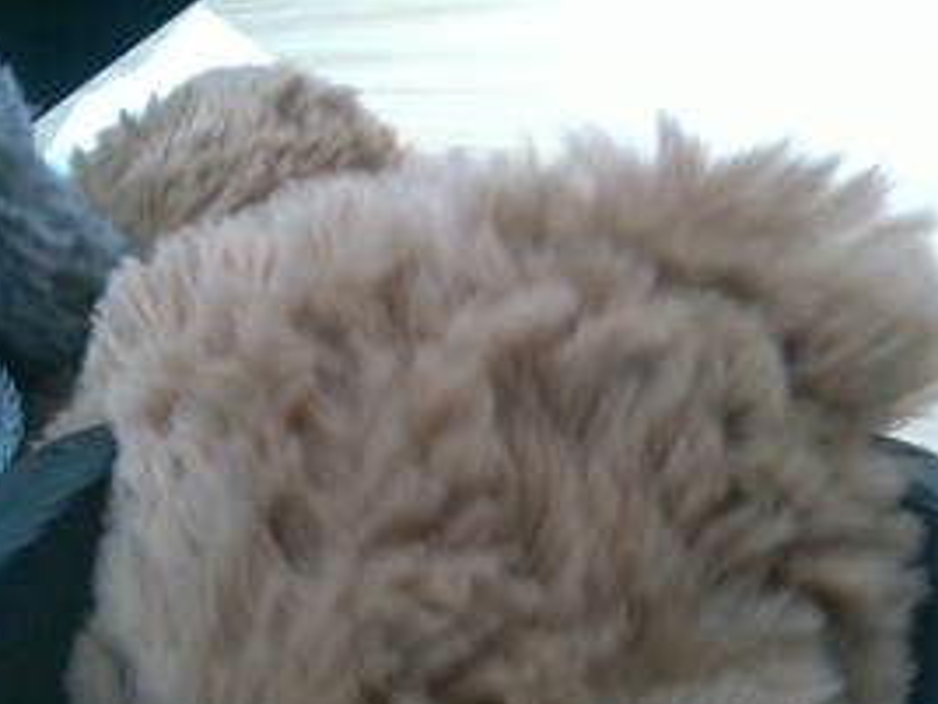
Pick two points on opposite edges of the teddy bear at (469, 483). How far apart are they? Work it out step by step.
Physical span ≈ 8.3 cm
Endpoints: (121, 448), (922, 530)
Span in pixels = √((922 − 121)² + (530 − 448)²) = 805 px
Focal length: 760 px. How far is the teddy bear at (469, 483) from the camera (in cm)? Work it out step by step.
Depth = focal length × physical span / span in pixels = 760 × 8.3 / 805 = 7.8 cm
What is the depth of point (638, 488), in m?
0.075
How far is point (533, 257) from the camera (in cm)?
7.8
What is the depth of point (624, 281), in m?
0.078
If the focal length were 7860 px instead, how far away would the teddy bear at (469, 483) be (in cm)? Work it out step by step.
Depth = focal length × physical span / span in pixels = 7860 × 8.3 / 805 = 81.0 cm
